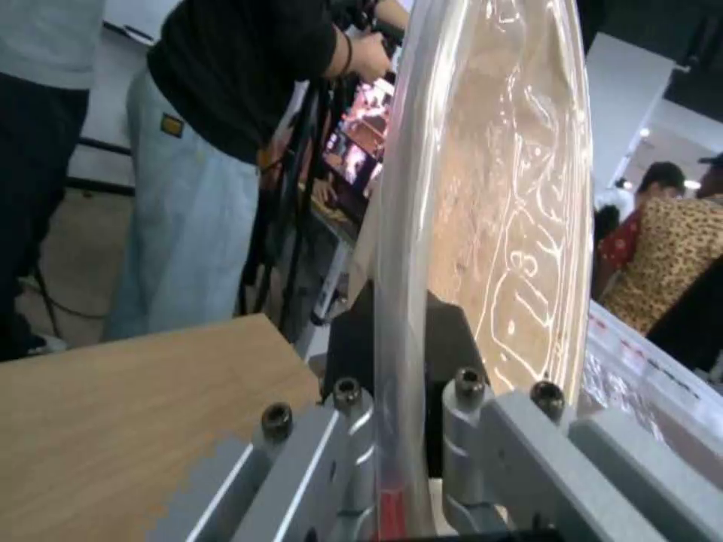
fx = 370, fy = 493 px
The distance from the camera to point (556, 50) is 6.8 inches.
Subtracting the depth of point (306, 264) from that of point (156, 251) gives -27.1 inches.
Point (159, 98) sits 29.2 inches from the camera.
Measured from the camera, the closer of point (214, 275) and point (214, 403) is point (214, 403).
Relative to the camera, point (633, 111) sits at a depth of 163.4 inches.
